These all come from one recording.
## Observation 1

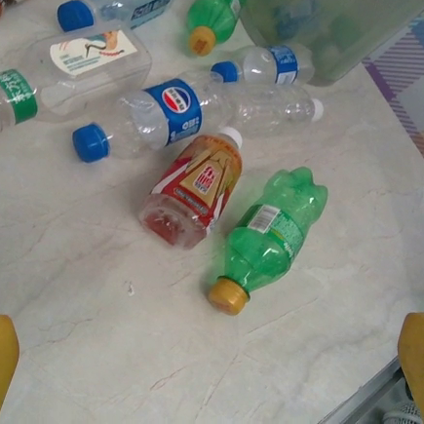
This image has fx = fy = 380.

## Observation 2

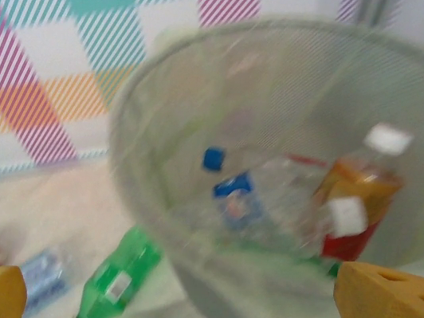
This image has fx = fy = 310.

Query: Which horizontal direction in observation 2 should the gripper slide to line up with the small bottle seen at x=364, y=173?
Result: right
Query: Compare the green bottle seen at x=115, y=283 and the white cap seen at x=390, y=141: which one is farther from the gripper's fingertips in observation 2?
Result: the green bottle
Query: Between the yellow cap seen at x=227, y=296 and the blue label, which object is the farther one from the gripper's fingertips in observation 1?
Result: the blue label
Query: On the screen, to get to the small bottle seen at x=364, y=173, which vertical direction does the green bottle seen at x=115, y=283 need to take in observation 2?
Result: up
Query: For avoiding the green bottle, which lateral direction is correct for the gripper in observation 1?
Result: left
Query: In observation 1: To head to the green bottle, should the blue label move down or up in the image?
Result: down
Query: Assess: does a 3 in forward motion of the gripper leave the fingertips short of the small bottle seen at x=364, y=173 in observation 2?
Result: yes
